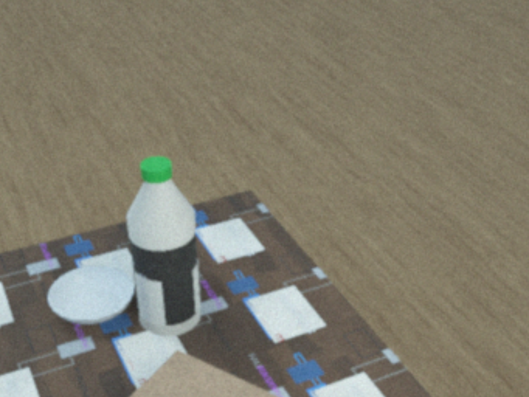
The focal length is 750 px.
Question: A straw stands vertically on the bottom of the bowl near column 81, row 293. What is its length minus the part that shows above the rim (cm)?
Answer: approx. 1.9 centimeters

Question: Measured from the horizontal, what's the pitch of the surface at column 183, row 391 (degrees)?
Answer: approx. 0°

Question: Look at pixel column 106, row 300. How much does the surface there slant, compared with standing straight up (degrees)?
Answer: approx. 90°

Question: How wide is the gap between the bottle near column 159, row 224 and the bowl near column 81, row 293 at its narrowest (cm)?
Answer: approx. 0.7 centimeters

